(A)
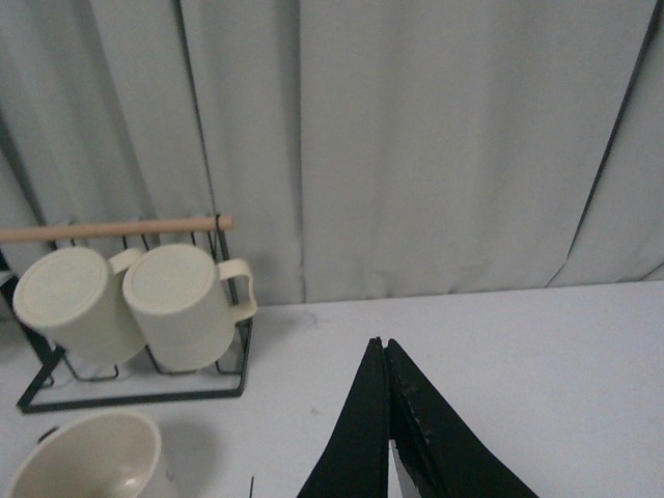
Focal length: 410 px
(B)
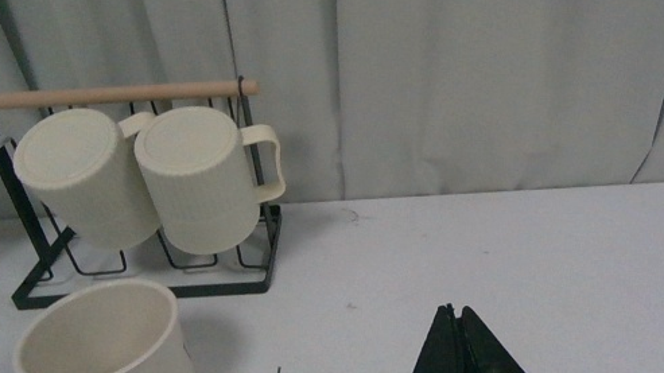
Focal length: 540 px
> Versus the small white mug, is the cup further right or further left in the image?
right
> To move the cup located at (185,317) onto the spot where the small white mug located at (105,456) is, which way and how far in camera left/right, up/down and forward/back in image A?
6.4 cm left, then 11.2 cm down, then 0.4 cm back
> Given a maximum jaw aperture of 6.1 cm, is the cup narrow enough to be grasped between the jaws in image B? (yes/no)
no
